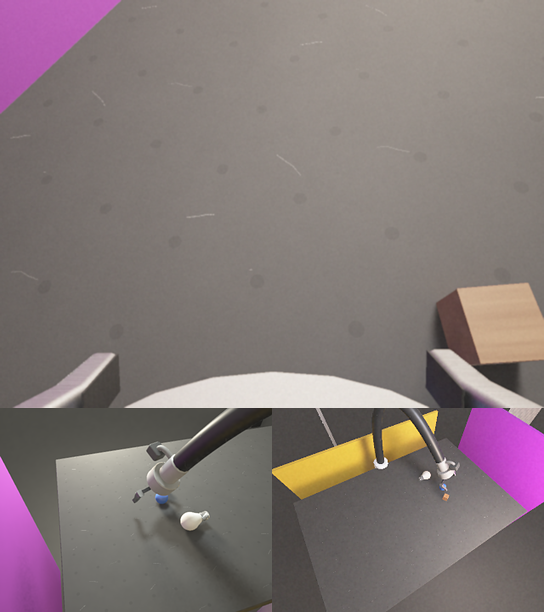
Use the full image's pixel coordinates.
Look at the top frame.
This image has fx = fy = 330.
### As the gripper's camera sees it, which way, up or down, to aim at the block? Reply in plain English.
Go up.

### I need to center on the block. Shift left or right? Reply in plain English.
Pretty sure it's right.

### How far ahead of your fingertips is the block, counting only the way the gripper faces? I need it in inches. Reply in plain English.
0.4 in in the pointing direction.

